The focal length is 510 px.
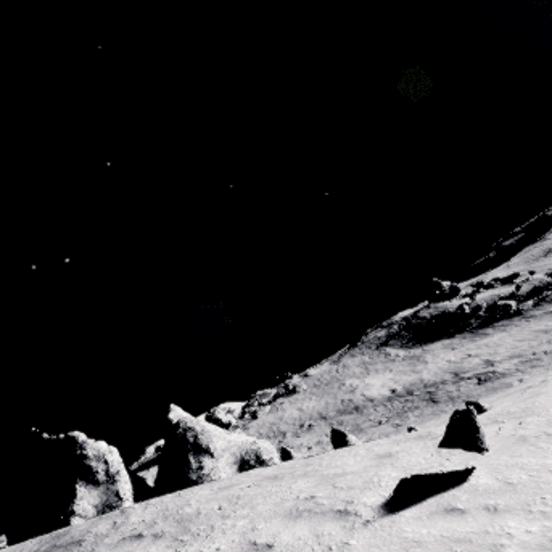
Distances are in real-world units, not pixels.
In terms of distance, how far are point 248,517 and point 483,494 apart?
3.03 metres

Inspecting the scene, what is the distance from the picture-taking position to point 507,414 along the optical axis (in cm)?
972

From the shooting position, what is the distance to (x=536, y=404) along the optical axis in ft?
31.9

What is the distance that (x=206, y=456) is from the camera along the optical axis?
50.6ft

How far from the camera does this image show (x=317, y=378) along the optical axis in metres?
42.1

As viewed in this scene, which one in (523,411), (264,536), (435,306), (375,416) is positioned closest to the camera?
(264,536)

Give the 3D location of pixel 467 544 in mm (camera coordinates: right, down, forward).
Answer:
(1781, 2389, 5025)

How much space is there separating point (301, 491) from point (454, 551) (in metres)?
3.17

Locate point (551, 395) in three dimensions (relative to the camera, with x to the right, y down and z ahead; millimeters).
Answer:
(5692, 2389, 10605)

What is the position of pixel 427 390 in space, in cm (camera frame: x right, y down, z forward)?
(804, 576, 2756)

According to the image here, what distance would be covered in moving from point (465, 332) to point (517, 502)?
35.0 m

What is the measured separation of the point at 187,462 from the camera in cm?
1526

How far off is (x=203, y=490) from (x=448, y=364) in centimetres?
2477

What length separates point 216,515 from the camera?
780 centimetres

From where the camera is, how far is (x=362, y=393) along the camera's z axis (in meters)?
33.8

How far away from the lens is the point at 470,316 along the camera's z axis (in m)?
40.4

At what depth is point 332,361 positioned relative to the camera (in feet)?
160

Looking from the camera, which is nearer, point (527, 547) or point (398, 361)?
point (527, 547)

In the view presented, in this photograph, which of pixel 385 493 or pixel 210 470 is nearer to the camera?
pixel 385 493

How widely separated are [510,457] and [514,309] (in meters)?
33.8

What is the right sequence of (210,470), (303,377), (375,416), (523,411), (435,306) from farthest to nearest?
(435,306) → (303,377) → (375,416) → (210,470) → (523,411)

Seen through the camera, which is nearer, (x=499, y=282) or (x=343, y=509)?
(x=343, y=509)

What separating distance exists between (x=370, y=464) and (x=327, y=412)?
24.1 m
